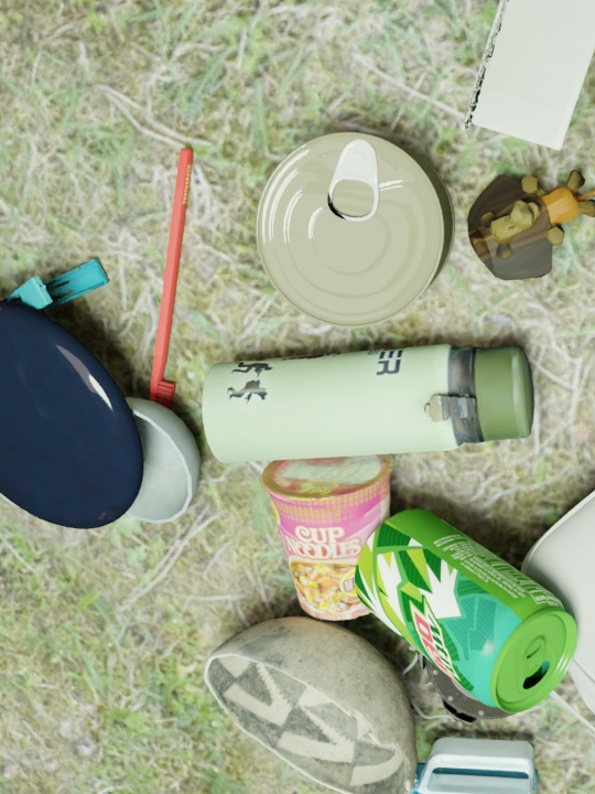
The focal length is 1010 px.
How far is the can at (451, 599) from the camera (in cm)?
68.2
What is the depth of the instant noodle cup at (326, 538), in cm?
75.0
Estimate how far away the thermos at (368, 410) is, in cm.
72.2
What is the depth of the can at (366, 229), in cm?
69.9
